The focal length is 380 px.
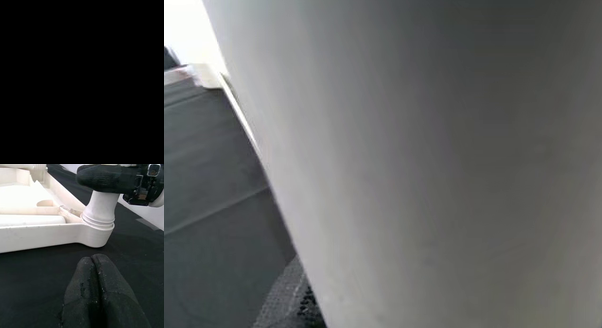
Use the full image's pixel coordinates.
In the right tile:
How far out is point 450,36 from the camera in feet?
0.12

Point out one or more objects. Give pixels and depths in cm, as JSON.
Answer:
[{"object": "leg", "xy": [451, 153], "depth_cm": 4.3}]

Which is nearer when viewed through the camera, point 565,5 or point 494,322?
point 565,5

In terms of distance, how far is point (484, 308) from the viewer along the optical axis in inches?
2.13

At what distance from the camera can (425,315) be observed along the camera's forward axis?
2.23 inches

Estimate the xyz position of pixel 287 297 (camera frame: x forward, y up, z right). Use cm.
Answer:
(6.6, -2.2, -1.6)

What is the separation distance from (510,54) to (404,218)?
0.02 metres

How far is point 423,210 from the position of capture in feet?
0.15

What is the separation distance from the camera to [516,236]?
4.7 cm

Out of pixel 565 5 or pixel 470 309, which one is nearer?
pixel 565 5

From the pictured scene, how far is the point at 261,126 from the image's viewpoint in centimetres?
5.1

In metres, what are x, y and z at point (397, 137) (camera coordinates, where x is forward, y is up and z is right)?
(0.043, 0.003, 0.002)

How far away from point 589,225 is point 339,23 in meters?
0.04

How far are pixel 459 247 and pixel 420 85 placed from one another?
2.2cm

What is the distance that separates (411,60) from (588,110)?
1.9 centimetres

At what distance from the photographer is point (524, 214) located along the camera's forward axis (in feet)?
0.15

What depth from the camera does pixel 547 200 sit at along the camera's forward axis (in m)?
0.04
